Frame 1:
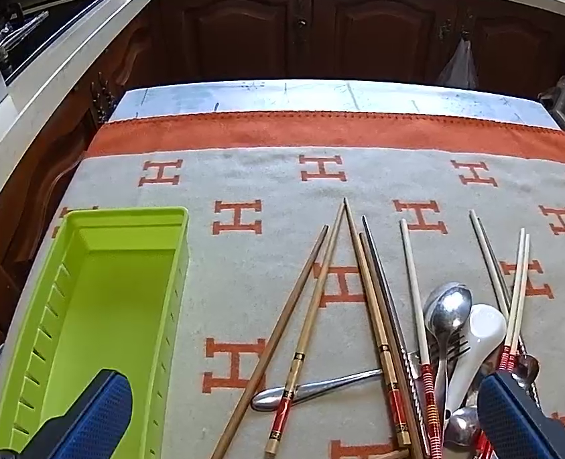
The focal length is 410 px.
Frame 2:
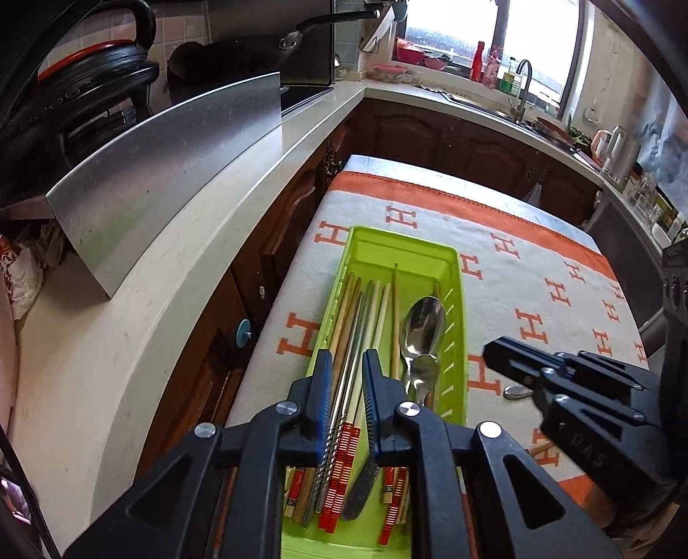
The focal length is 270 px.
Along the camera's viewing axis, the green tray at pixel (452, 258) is 266 millimeters out.
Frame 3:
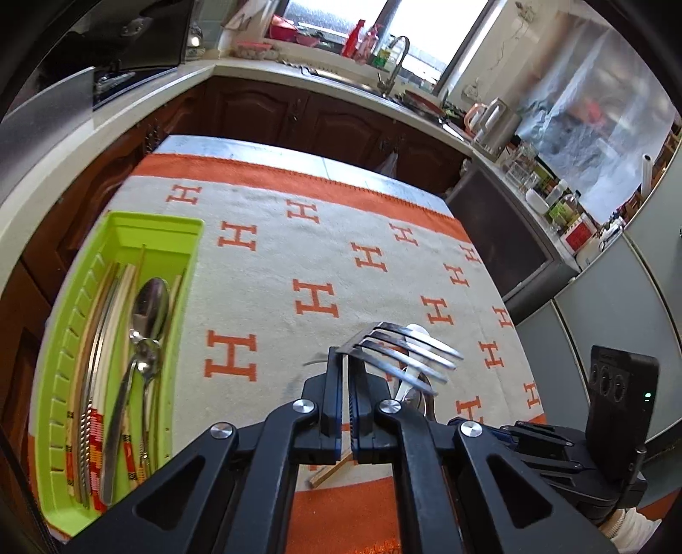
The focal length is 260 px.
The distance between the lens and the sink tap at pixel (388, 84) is 1010 millimeters.
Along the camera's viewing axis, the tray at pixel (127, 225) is 202 millimeters out.
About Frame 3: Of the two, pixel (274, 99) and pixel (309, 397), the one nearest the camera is pixel (309, 397).
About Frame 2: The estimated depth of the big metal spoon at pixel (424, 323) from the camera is 224 millimeters.
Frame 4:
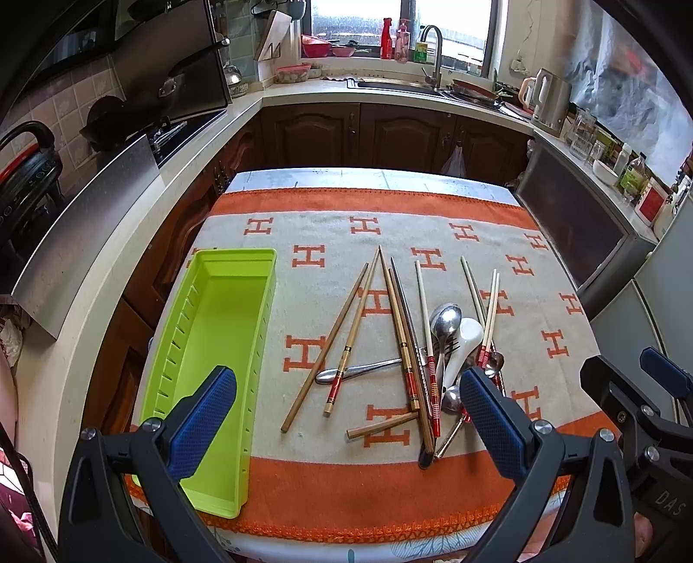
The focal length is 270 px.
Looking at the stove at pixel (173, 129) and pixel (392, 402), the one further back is the stove at pixel (173, 129).
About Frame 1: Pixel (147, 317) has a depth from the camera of 312 millimeters.
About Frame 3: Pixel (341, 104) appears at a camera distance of 753 millimeters.
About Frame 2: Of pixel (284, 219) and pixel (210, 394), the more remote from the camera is pixel (284, 219).
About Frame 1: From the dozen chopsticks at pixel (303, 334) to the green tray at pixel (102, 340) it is 160 millimeters.
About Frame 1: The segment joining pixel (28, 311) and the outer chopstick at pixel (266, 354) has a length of 184 millimeters.
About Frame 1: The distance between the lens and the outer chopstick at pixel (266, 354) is 288 millimeters.
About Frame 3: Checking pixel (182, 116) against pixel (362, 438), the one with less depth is pixel (362, 438).
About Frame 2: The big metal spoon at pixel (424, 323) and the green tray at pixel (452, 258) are 89 millimeters apart.
